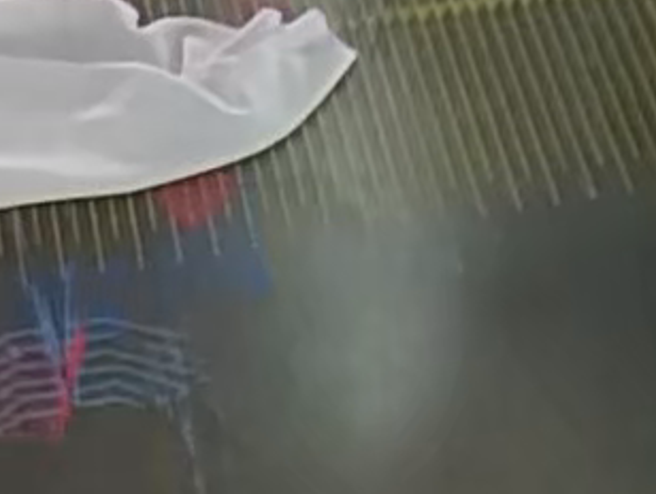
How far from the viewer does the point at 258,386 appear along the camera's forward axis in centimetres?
70.1

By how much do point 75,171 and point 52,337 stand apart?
93 mm

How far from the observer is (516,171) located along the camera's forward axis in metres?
0.78

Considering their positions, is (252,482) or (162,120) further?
(162,120)

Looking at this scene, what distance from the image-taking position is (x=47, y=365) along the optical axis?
69.7 cm

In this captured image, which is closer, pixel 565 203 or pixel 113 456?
pixel 113 456

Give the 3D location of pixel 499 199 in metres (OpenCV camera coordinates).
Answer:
(0.087, -0.024, 0.760)

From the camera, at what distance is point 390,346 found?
718mm

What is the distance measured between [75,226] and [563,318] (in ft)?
0.82

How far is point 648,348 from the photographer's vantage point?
73.2 centimetres

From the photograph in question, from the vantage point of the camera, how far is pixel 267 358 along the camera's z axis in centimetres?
70.9

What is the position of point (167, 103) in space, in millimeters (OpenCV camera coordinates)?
(-85, -76, 766)

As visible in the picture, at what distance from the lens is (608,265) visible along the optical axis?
748 mm

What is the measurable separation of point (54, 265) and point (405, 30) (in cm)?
25.2

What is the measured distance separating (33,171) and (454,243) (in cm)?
22.0

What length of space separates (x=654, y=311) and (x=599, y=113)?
0.13 metres

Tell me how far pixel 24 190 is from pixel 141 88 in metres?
0.08

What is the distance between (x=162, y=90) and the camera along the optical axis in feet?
2.52

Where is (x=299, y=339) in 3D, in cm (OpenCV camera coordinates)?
(-1.4, 4.6, 71.6)

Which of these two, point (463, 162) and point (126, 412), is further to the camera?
point (463, 162)

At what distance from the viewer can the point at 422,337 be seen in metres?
0.72
